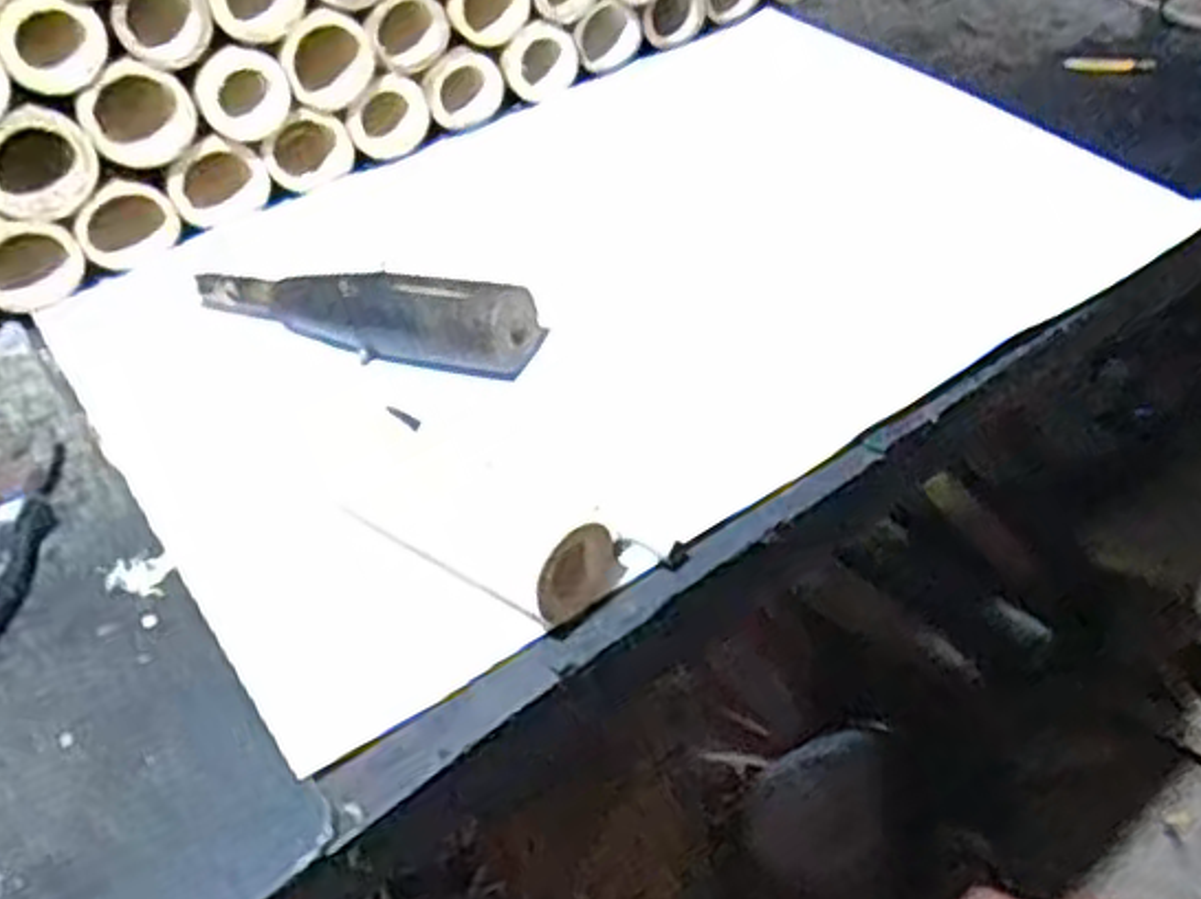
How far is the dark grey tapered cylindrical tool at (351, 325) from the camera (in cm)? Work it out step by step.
Edge pixels: (196, 291), (546, 336)
Real span across the view: about 20.6 cm
Apparent span = sqrt((546 - 196)^2 + (336 - 291)^2) = 353 px
Focal length: about 1230 px
Distance from the camera = focal length * real span / apparent span = 1230 * 20.6 / 353 = 71.8 cm
